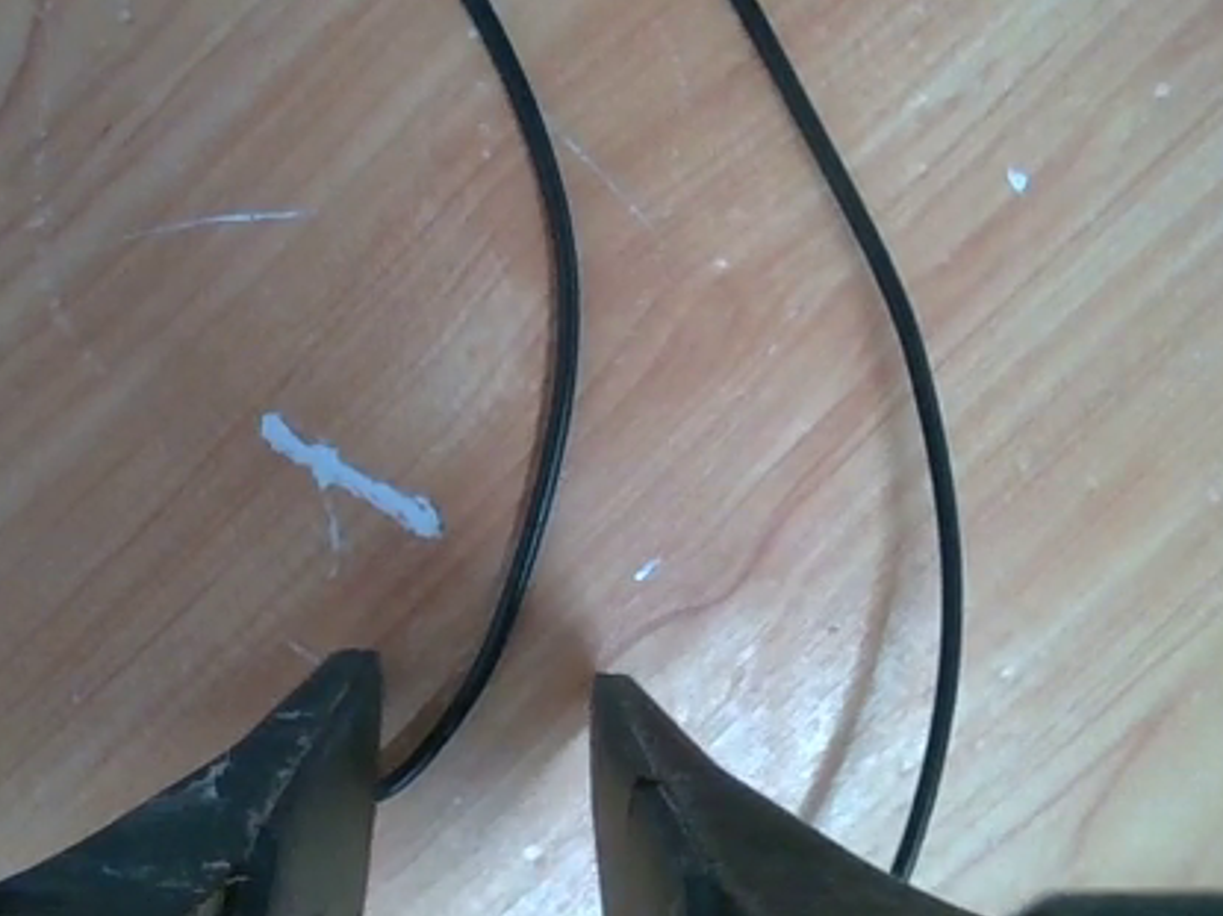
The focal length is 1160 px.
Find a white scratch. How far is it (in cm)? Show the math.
Pixel: (331, 472)
Edge pixels: (260, 429), (441, 532)
Apparent size = √((441 - 260)² + (532 - 429)²) = 208 px
Physical size ≈ 2.6 cm
Distance from the camera = focal length · physical size / apparent size = 1160 · 2.6 / 208 = 14.5 cm
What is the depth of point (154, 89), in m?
0.135
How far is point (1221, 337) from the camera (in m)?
0.155
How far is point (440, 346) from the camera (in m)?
0.144
